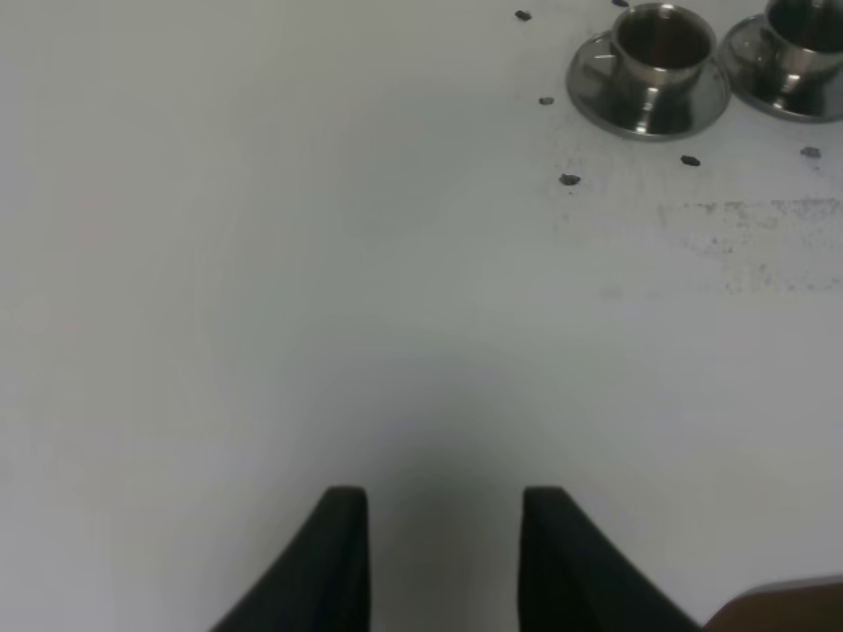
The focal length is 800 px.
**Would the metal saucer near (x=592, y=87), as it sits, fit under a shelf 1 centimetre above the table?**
no

